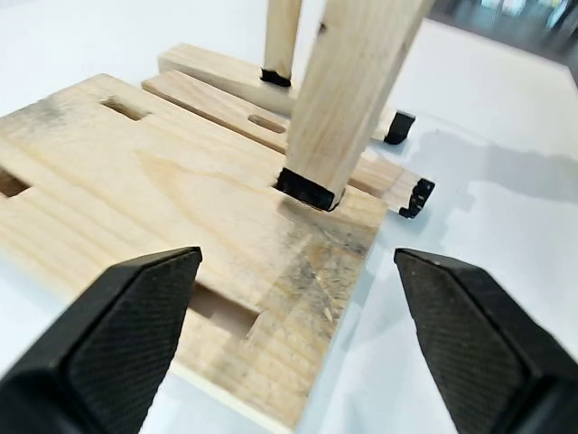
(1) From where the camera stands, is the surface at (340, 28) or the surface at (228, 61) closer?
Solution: surface at (340, 28)
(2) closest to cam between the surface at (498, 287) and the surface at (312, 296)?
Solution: surface at (498, 287)
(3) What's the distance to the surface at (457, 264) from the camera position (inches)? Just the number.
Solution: 2.9
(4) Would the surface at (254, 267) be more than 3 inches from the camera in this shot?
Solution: yep
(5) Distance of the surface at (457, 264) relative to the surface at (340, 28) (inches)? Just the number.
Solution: 4.0
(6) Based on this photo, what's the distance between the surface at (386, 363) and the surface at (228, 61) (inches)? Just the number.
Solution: 11.3
